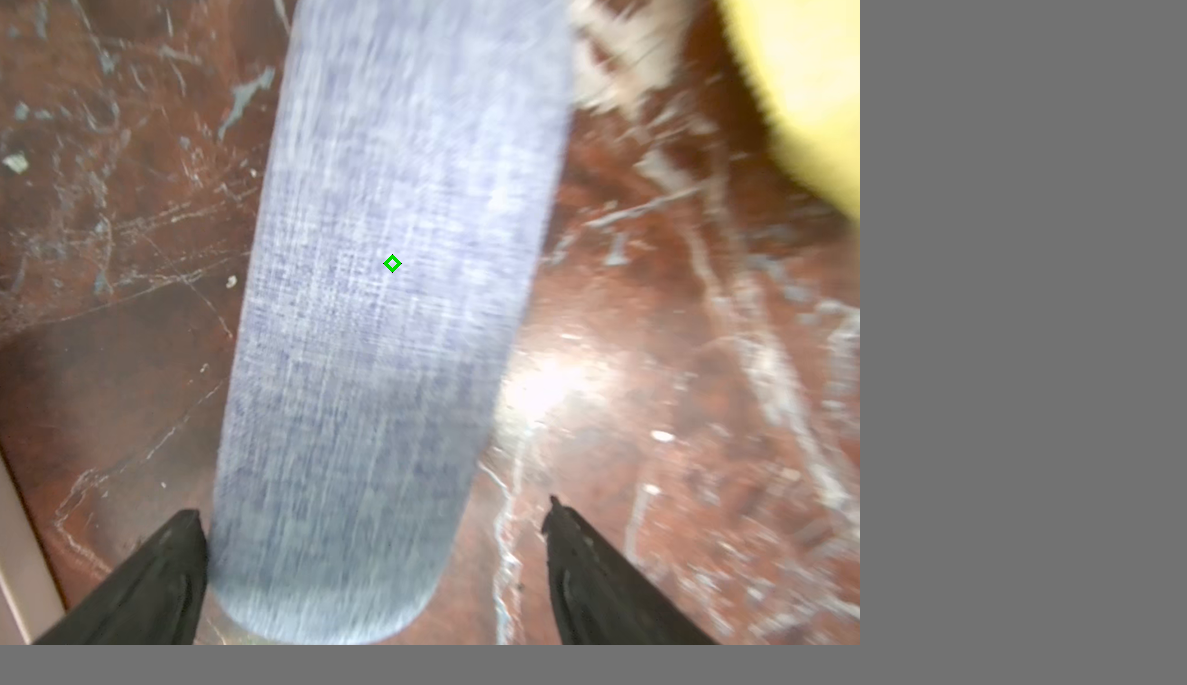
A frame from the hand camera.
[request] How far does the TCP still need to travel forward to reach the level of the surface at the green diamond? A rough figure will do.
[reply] approximately 1 cm
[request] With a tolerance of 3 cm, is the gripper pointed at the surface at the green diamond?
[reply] no
